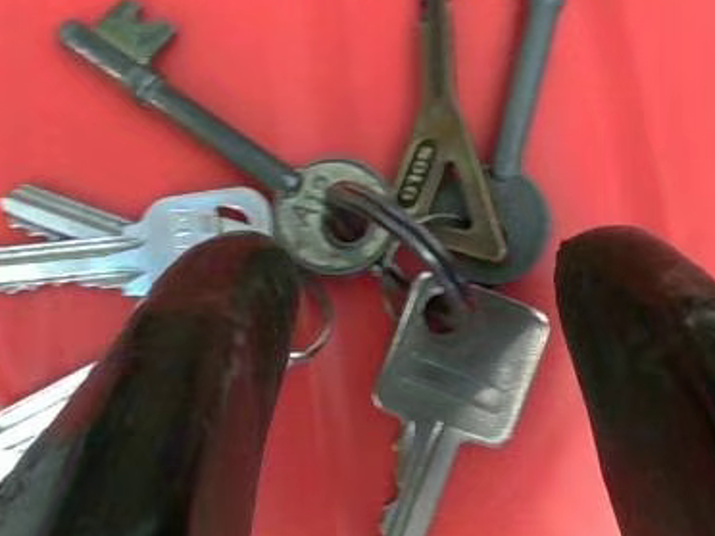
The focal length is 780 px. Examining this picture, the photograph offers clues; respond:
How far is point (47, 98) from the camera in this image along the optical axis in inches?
4.61

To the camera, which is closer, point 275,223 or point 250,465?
point 250,465

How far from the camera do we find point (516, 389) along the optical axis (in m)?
0.099

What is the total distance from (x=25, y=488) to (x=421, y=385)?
5.7 centimetres

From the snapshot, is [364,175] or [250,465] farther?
[364,175]

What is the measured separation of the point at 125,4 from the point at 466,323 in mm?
71

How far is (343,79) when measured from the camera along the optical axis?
0.117 meters

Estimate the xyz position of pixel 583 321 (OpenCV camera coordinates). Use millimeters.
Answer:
(25, 6, 86)

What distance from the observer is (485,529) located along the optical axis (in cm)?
11.3

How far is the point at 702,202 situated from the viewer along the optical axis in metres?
0.117

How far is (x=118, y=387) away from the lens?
6.7 centimetres

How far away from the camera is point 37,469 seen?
6.3cm

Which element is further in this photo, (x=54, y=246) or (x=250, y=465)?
(x=54, y=246)

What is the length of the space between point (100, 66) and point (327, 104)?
0.034m

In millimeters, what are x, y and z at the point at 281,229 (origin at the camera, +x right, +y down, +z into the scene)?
(-11, -6, 118)

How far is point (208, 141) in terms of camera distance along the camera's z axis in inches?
4.50

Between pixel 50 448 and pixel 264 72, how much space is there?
0.230 feet

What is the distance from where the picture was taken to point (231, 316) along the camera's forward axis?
3.04 inches

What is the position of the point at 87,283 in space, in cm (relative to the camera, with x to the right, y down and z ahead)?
(-3.8, 0.2, 11.3)

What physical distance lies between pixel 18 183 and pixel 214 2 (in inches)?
1.56

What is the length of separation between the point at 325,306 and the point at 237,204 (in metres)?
0.020
